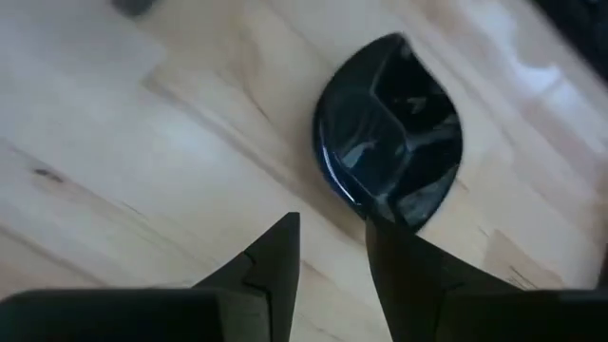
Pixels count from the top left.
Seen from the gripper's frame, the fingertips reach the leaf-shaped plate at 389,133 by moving 3.2 cm to the right, 2.0 cm up and 5.6 cm forward.
